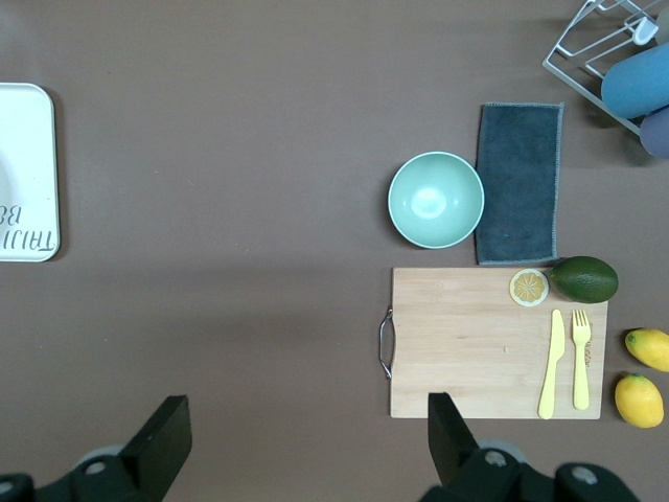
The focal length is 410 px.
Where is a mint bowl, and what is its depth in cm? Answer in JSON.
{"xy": [435, 194], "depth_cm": 59.9}
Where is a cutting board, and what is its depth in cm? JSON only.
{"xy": [467, 344], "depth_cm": 61.9}
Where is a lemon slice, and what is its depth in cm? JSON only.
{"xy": [528, 288], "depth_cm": 60.8}
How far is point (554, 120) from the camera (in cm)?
59.7
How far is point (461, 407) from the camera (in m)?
0.627
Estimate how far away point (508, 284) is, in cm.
61.0
